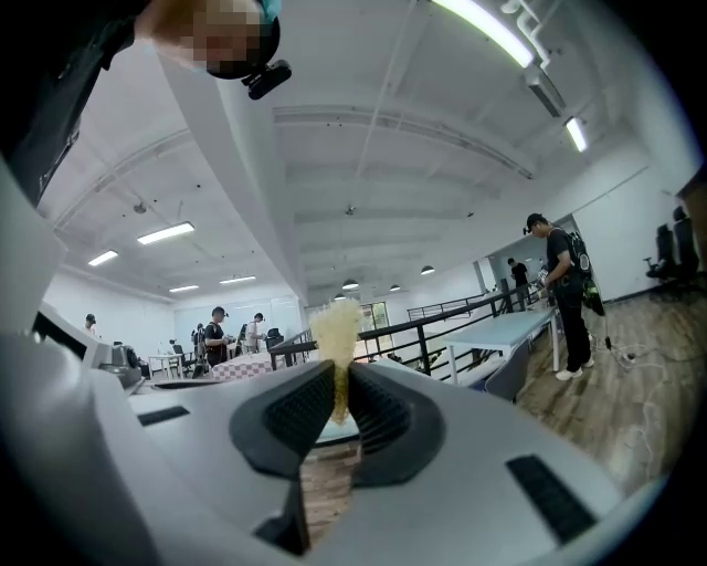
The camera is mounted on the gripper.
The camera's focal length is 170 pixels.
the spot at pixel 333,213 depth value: 3.878 m
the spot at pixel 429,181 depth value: 3.048 m
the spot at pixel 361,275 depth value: 7.137 m
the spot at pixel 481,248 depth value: 4.393 m
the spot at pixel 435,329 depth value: 5.999 m
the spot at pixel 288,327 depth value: 5.478 m
